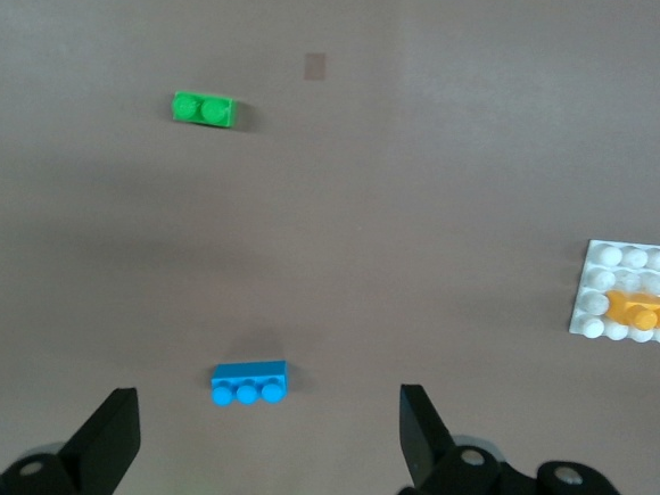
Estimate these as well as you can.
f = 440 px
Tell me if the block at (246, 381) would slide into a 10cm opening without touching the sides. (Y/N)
Y
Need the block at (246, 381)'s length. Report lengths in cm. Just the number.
9.7
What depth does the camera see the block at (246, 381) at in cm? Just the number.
55.9
